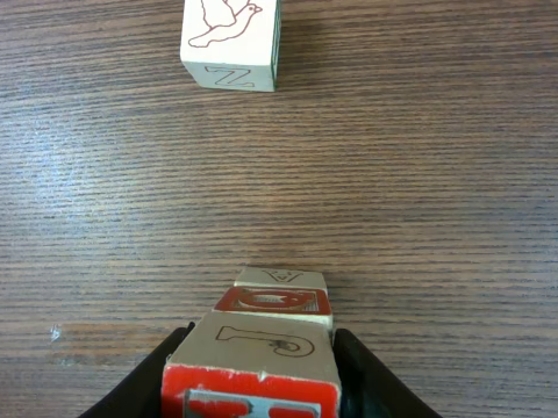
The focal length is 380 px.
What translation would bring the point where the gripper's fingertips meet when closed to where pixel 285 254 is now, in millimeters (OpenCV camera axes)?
(7, -16, 57)

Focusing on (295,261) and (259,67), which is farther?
(295,261)

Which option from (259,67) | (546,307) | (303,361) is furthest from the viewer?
(546,307)

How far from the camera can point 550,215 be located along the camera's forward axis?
148 mm

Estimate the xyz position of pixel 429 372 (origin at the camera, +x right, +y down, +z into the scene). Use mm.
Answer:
(59, 64, 150)

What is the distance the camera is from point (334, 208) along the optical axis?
0.151 metres

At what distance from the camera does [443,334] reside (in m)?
0.149

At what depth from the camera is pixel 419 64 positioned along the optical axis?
14.9 centimetres

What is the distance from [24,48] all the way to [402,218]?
17.3 cm

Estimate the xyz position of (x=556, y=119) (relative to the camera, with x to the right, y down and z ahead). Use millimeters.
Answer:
(106, -35, 148)

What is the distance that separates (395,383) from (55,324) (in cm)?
14.7

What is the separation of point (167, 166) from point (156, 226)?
2.5cm

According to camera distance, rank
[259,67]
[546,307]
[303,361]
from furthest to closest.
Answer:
[546,307] > [259,67] > [303,361]

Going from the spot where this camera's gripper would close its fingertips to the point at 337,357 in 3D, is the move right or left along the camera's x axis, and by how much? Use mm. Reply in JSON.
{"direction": "right", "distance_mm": 18}

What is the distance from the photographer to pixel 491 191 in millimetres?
149

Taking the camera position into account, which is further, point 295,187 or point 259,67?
point 295,187

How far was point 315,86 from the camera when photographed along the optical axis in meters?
0.151

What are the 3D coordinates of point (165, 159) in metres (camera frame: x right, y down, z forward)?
(-0.047, -0.020, 0.153)

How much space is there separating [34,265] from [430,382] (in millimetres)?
169

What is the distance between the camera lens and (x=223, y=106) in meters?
0.152

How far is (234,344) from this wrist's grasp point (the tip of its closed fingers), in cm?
2.2

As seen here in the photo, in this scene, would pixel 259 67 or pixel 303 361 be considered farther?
pixel 259 67

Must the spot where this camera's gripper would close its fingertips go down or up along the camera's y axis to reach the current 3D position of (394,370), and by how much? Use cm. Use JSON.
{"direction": "down", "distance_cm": 2.9}

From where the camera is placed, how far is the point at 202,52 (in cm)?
12.2

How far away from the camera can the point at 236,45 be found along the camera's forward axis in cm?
12.1

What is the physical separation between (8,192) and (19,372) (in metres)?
0.077

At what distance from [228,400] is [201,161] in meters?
0.106
